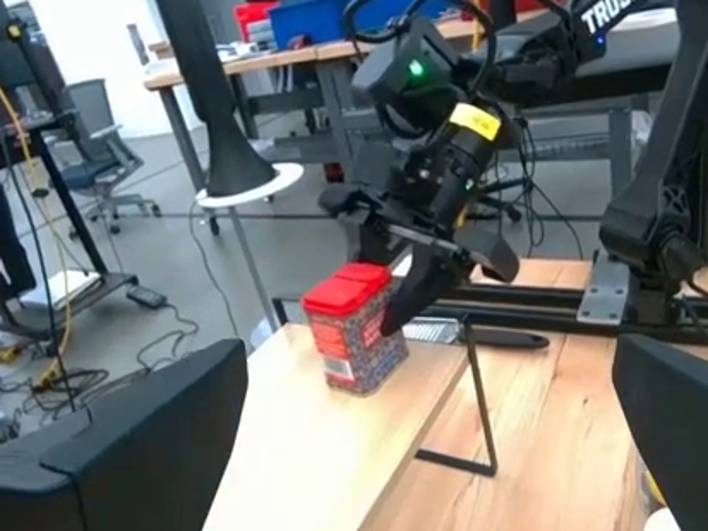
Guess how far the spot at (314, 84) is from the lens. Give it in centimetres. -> Approx. 349.0 centimetres.
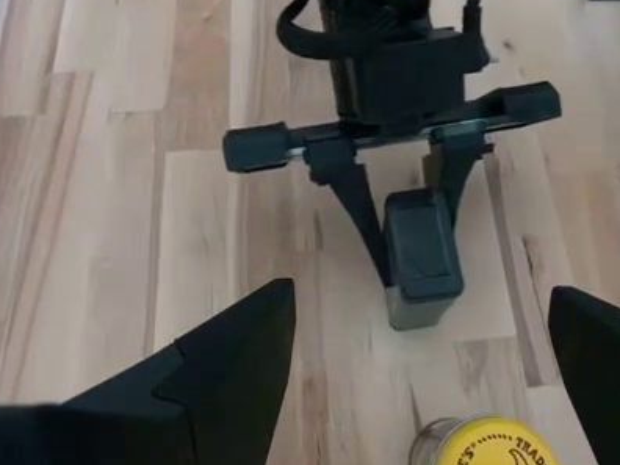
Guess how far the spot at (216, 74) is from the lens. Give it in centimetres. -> Approx. 39.3 centimetres.
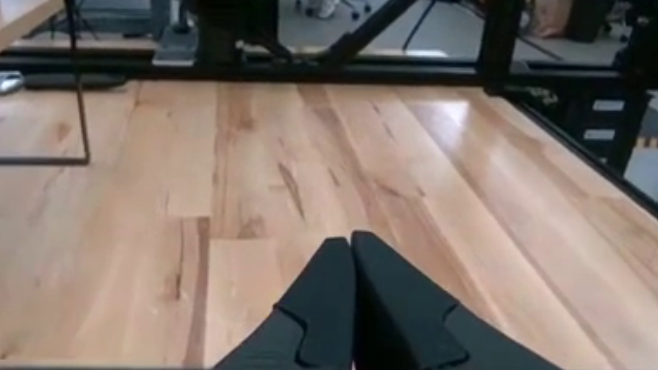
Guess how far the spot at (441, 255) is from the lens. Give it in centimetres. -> Approx. 41.0 centimetres.
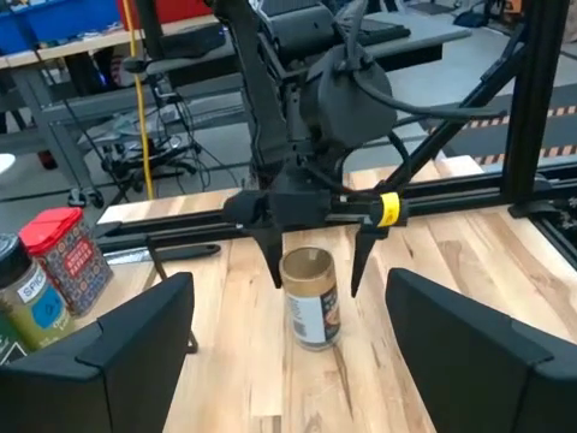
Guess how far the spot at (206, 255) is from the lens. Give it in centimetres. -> Approx. 66.0 centimetres.
